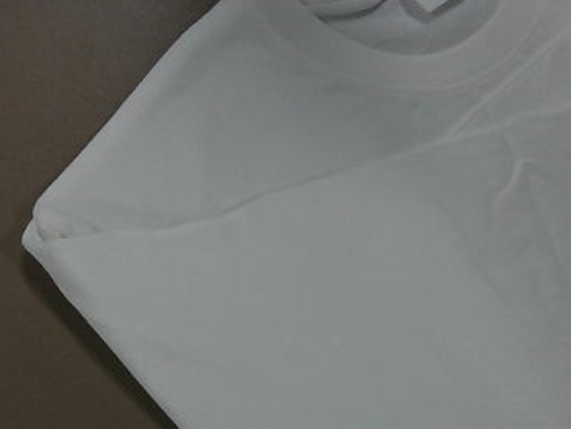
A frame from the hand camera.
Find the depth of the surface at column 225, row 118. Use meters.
roughly 0.38m

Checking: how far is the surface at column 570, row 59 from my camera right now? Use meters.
roughly 0.43m

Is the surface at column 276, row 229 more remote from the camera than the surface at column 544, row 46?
no

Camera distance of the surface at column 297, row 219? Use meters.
roughly 0.37m

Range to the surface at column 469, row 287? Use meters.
roughly 0.37m

